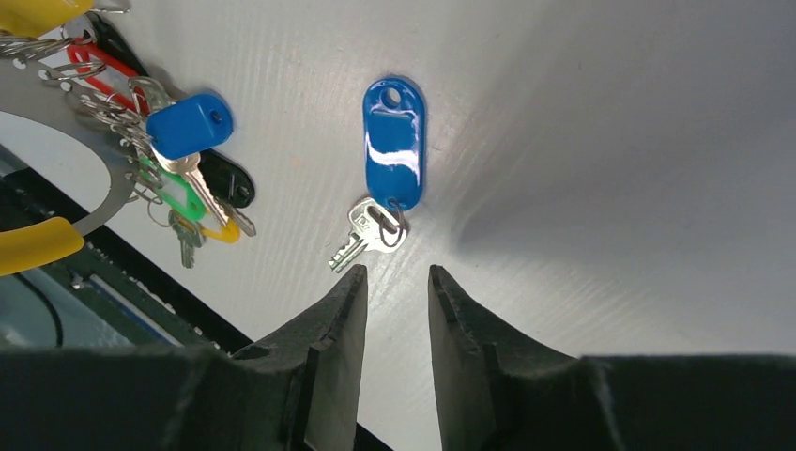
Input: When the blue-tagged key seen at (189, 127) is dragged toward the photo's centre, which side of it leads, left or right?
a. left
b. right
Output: b
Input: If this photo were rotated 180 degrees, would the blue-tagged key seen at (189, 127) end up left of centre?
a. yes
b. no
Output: b
